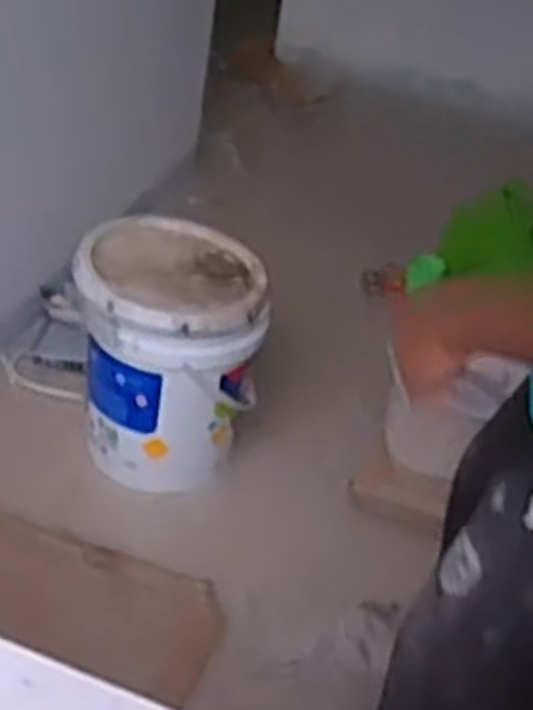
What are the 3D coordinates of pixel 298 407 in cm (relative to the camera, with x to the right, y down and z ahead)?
(5.6, 9.6, 211.1)

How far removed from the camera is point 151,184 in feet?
7.75

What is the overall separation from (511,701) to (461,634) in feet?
0.25

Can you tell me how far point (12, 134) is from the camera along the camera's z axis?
2079mm

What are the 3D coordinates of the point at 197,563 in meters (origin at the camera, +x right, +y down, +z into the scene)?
(-0.117, 0.358, 1.989)

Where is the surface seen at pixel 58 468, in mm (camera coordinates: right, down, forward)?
(-393, 214, 2185)

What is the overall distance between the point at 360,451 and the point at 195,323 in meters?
0.48

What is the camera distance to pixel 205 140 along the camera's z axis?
2843 millimetres

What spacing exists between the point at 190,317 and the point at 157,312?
0.158ft

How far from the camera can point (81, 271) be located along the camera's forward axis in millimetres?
1765

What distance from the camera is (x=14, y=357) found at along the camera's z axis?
6.952ft

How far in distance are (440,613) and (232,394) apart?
747 mm

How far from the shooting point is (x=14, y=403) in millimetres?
2119

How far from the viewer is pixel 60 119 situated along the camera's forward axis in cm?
213.9

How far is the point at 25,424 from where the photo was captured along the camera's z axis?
7.023ft

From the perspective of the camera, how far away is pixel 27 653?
3.145 ft
